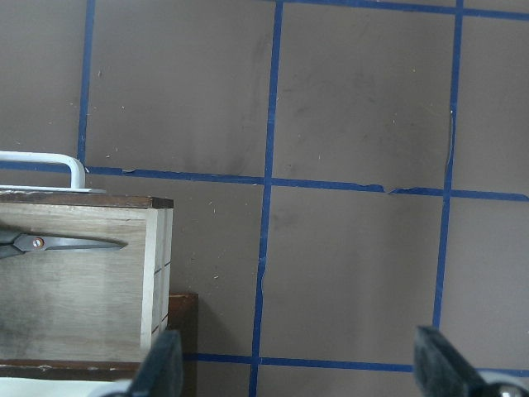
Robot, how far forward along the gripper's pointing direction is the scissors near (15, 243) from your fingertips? 203 millimetres or so.
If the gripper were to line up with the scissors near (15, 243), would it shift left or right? From what I can see, left.
